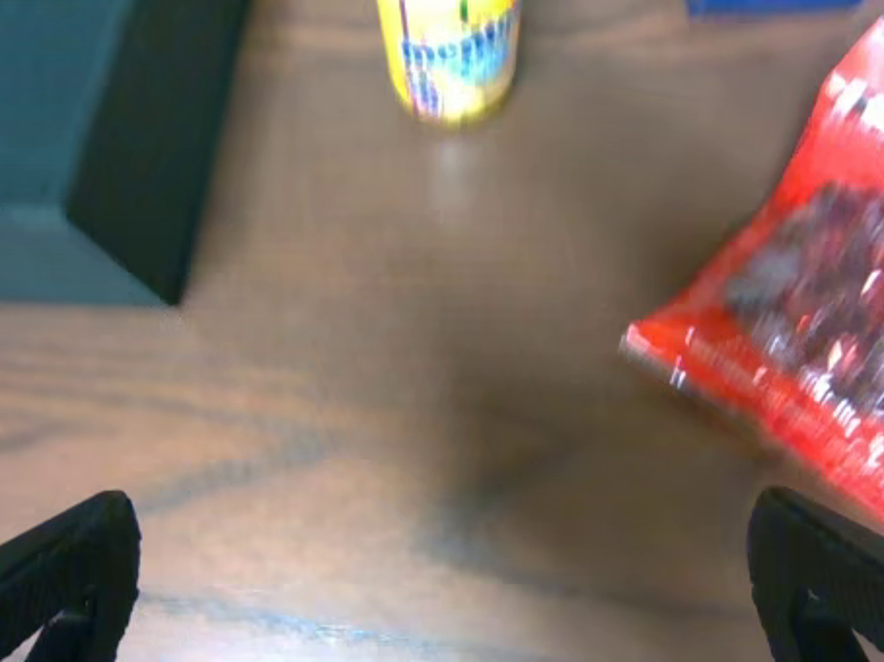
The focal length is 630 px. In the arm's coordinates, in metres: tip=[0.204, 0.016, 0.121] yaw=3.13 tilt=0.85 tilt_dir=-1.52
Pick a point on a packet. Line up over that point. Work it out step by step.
Packet: pixel (844, 324)
Going straight down, the gripper lands at: (460, 566)
Offset right in the image ≈ 0.130 m
Offset up in the image ≈ 0.075 m
Image right, in the arm's axes = (cos(yaw), sin(yaw)) = (cos(3.13), sin(3.13)) = (-1.000, 0.012)
Image up, in the arm's axes = (-sin(yaw), cos(yaw)) = (-0.012, -1.000)
Move = offset right × image right + offset up × image up = 0.130 × (-1.000, 0.012) + 0.075 × (-0.012, -1.000) = (-0.131, -0.073) m
Target = tip + move = (0.204, 0.016) + (-0.131, -0.073) = (0.073, -0.057) m
Length of the move = √((-0.131)² + (-0.073)²) = 0.150 m
Lined up before moving (within 0.02 m)? 0.150 ≥ 0.02, so no
